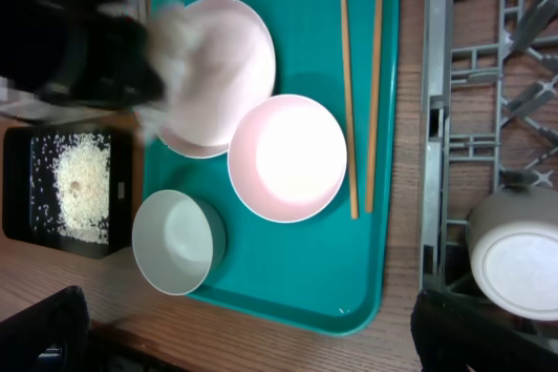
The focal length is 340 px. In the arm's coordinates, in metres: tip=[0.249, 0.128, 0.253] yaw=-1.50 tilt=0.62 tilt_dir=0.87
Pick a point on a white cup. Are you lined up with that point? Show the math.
White cup: pixel (519, 269)
Where the gripper would land if it went straight down: (373, 215)
Gap right in the picture ~ 0.091 m
Gap up in the picture ~ -0.014 m
Picture right, in the arm's axes = (cos(yaw), sin(yaw)) = (cos(-1.50), sin(-1.50)) = (0.071, -0.997)
Picture up, in the arm's axes = (-sin(yaw), cos(yaw)) = (0.997, 0.071)
Move = gap right * picture right + gap up * picture up = 0.091 * (0.071, -0.997) + (-0.014) * (0.997, 0.071) = (-0.007, -0.092) m
Goal = tip + move = (0.249, 0.128) + (-0.007, -0.092) = (0.242, 0.036) m
Length of the move = sqrt((-0.007)**2 + (-0.092)**2) = 0.092 m
Lined up (within 0.02 m)? 0.092 >= 0.02, so no
